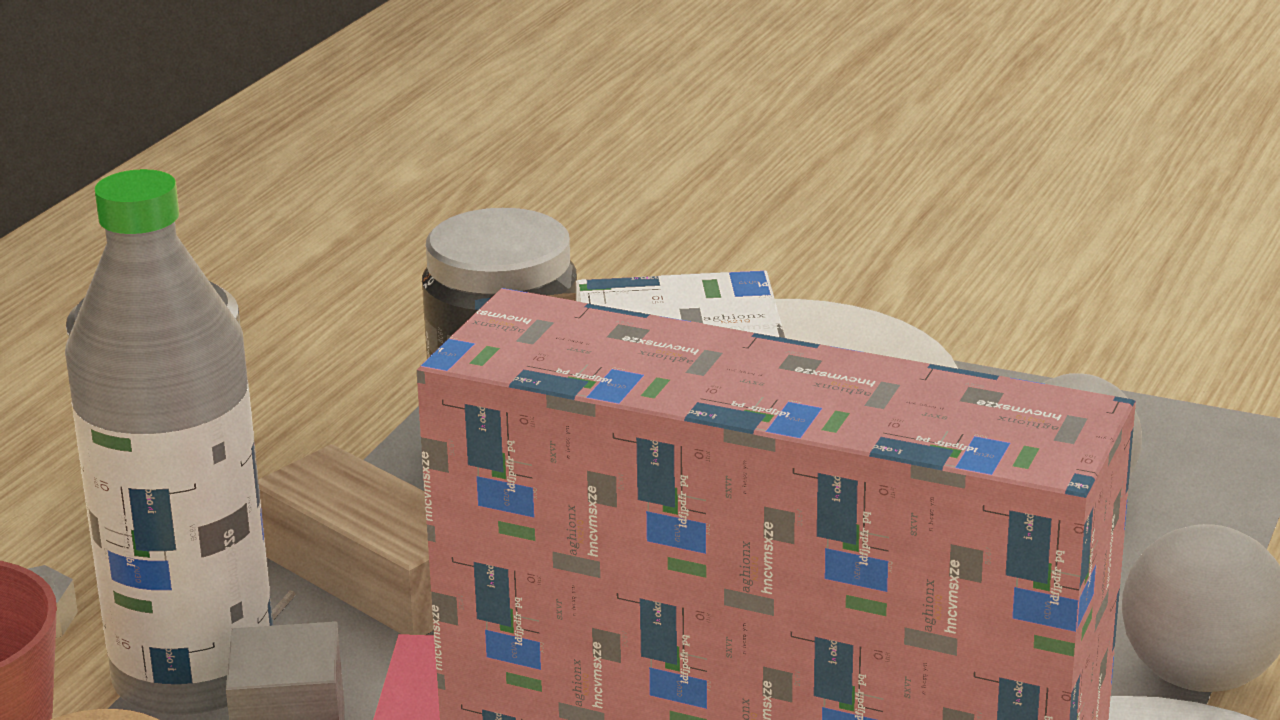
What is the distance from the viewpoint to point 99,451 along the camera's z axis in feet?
3.161

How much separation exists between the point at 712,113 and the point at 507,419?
0.901 meters

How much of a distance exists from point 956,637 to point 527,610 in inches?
4.96

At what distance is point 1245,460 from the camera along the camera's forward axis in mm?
1176

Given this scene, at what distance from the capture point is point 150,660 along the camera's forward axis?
100.3cm

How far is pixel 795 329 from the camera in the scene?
127.2 centimetres

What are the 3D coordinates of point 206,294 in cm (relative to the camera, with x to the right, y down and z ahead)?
(-16.5, -2.5, 95.8)

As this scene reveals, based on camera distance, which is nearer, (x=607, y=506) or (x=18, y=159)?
(x=607, y=506)

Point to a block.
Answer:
(352, 535)

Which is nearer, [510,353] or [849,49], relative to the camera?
[510,353]

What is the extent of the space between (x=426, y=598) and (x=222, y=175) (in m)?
0.511

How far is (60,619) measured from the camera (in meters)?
1.062

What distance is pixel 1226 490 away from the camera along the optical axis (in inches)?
45.39

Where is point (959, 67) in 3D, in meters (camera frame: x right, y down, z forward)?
(0.206, -0.188, 1.623)

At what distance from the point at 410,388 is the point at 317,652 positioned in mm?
294

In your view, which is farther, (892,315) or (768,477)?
(892,315)

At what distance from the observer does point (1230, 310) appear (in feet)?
4.310

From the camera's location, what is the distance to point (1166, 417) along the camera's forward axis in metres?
1.214
